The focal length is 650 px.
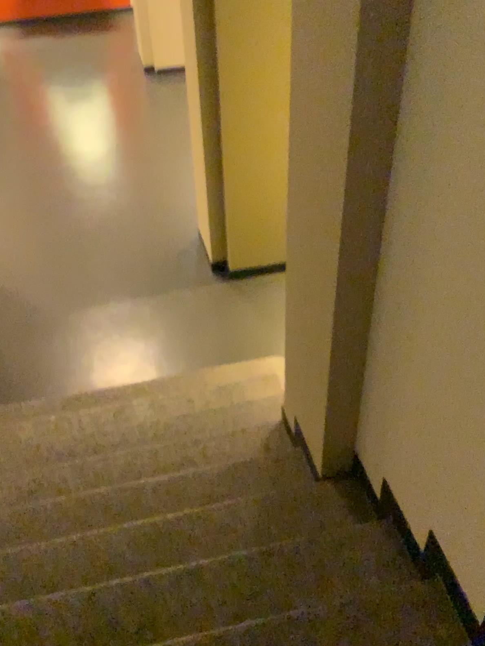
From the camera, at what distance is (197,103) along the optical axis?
172 inches

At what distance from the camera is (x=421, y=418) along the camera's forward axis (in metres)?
1.88

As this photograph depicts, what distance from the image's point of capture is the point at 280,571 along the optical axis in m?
2.16

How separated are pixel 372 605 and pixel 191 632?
1.77 feet

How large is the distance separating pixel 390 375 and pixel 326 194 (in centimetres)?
60

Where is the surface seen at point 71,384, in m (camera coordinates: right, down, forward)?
(-1.11, 0.40, 4.22)

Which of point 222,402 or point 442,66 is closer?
point 442,66

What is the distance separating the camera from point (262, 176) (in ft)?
15.0

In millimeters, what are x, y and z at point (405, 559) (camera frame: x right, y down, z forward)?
(529, 767, 2153)

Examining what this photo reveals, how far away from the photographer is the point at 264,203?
4752 millimetres

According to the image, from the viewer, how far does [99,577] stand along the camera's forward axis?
224 centimetres

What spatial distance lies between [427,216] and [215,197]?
3098mm

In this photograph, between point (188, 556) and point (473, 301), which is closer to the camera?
point (473, 301)

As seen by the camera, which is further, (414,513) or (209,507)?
(209,507)

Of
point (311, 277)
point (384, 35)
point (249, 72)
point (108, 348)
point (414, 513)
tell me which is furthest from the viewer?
point (108, 348)

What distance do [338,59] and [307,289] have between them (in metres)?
0.87

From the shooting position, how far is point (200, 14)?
3.92 m

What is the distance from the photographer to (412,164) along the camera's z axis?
1.65 metres

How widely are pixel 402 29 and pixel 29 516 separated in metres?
2.27

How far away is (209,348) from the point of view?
453 centimetres

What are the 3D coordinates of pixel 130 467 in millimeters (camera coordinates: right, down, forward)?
(-520, 668, 3021)

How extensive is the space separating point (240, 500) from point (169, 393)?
1414 millimetres

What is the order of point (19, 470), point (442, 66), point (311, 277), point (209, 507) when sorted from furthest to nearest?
1. point (19, 470)
2. point (209, 507)
3. point (311, 277)
4. point (442, 66)
